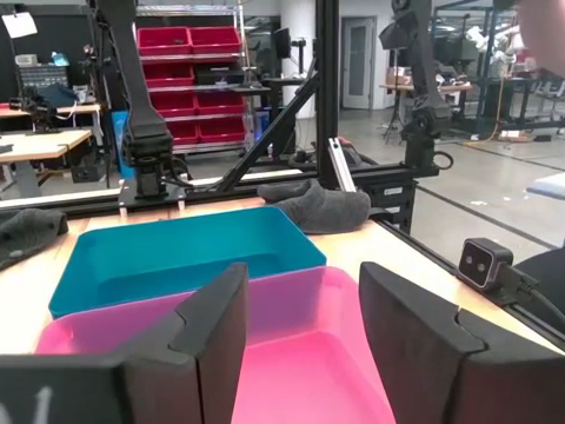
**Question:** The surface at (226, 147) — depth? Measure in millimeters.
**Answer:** 4824 mm

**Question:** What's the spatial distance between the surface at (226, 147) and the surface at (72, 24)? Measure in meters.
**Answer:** 2.139 m

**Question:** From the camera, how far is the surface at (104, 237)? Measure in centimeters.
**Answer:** 47.5 cm

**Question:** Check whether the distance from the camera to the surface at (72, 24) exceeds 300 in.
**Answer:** no

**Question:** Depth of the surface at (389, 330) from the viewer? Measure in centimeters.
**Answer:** 8.5 cm

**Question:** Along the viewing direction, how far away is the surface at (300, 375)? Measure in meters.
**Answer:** 0.337 m

